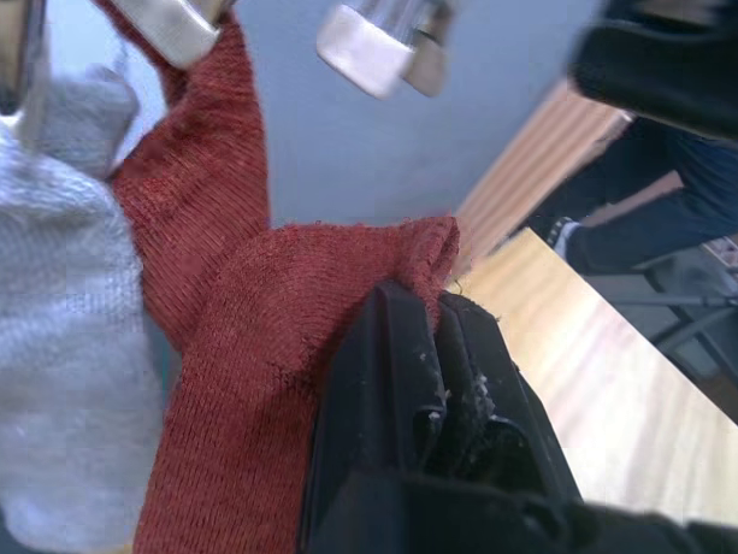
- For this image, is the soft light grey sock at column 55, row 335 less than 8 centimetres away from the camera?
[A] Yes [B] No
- B
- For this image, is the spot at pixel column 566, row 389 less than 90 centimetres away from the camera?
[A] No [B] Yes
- B
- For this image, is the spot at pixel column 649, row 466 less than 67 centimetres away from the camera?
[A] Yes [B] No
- A
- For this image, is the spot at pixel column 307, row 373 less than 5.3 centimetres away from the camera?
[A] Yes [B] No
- B
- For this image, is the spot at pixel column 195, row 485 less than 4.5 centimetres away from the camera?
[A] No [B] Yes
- A
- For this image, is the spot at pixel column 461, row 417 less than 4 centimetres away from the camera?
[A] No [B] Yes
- A
